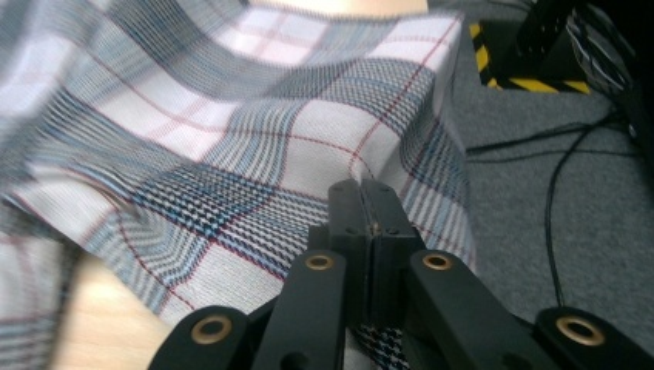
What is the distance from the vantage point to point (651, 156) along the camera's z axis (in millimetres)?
877

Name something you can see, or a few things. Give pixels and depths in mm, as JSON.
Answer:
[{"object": "grey carpet", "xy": [556, 232], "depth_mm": 838}, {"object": "plaid fabric", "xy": [255, 154], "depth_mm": 138}]

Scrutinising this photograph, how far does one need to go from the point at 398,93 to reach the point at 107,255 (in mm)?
118

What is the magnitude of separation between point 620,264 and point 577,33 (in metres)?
0.76

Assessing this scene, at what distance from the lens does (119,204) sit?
0.353 feet

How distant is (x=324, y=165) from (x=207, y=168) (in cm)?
5.1

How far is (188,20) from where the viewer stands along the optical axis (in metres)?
0.18

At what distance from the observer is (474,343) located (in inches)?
1.96

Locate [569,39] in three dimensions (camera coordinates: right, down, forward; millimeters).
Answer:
(828, -499, 1134)

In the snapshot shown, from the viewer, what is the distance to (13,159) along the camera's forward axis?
125 mm

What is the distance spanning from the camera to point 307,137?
0.13 metres

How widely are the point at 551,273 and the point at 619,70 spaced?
71.4 cm

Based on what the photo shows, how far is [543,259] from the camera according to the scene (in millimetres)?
805

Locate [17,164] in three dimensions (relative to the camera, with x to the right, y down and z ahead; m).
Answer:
(-0.111, -0.008, 0.120)

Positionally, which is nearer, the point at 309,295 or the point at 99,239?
the point at 309,295

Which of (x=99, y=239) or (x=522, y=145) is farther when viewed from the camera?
(x=522, y=145)

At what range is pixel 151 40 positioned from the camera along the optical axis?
0.17 m

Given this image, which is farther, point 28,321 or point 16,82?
point 16,82
